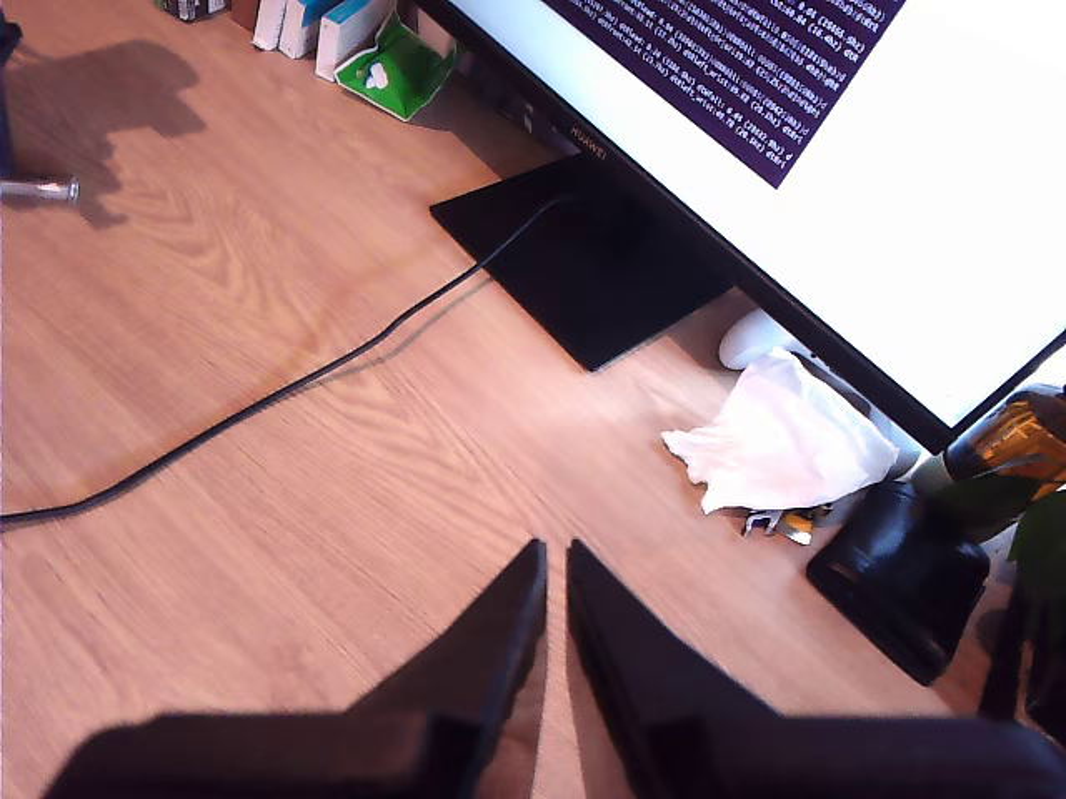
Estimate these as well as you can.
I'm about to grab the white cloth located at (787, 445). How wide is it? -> That'd be about 11.1 cm.
